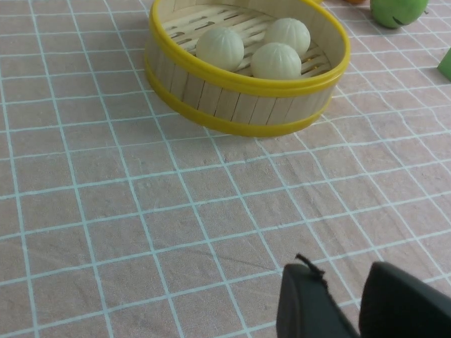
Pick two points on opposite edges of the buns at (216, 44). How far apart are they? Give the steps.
Actual size ≈ 5.0 cm
Endpoints: (200, 37), (243, 56)
Size in pixels = √((243 - 200)² + (56 - 37)²) = 47 px
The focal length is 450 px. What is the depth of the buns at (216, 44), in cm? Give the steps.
Distance = focal length · actual size / size in pixels = 450 · 5.0 / 47 = 47.9 cm
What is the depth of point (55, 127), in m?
0.452
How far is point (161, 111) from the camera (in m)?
0.493
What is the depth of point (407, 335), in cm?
9.4
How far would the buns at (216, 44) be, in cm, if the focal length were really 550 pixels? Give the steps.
Distance = focal length · actual size / size in pixels = 550 · 5.0 / 47 = 58.5 cm
